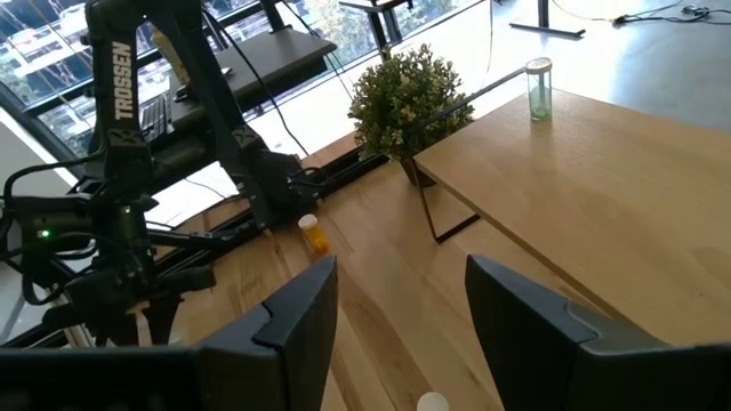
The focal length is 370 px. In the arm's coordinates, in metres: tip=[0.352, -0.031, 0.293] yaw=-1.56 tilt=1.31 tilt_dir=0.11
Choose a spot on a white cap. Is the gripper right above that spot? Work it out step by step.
White cap: at (539, 66)
Spot straight below the gripper: below the image
Error right in the image ≈ 0.140 m
Error up in the image ≈ 0.314 m
Image right, in the arm's axes = (cos(yaw), sin(yaw)) = (cos(-1.56), sin(-1.56)) = (0.011, -1.000)
Image up, in the arm's axes = (-sin(yaw), cos(yaw)) = (1.000, 0.011)
Move = error right × image right + error up × image up = 0.140 × (0.011, -1.000) + 0.314 × (1.000, 0.011) = (0.316, -0.137) m
New position = tip + move = (0.352, -0.031) + (0.316, -0.137) = (0.668, -0.168) m
Distance to move = √(0.316² + (-0.137)²) = 0.344 m
Lined up (within 0.02 m)? 0.344 ≥ 0.02, so no
